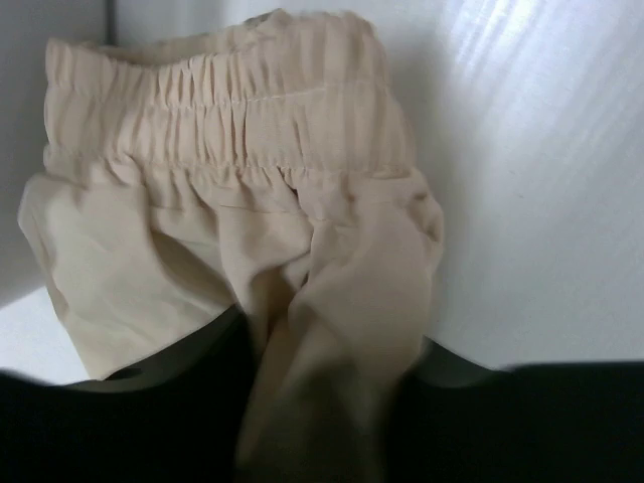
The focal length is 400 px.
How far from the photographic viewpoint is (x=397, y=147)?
0.361ft

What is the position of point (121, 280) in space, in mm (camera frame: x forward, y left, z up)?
(152, 78, -14)

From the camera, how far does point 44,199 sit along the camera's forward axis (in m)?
0.154

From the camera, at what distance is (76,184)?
15.3 centimetres

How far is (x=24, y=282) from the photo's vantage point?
0.185m

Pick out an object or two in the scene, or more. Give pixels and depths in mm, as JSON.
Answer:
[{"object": "elastic waistband", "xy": [232, 112], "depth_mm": 127}]

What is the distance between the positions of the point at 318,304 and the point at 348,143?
46 millimetres

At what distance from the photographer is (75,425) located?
0.139 feet

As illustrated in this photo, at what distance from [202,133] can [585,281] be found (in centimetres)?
12.6

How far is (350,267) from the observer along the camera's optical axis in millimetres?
101

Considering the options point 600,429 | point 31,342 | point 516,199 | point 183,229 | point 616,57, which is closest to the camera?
point 600,429

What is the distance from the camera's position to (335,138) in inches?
4.42

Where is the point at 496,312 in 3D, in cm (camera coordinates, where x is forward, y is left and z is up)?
(12.6, -5.5, -2.2)

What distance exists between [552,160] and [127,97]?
141mm

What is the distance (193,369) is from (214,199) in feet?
0.234

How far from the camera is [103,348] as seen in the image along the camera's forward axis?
169mm

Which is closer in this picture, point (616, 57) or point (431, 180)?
point (616, 57)

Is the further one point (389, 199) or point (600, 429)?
point (389, 199)
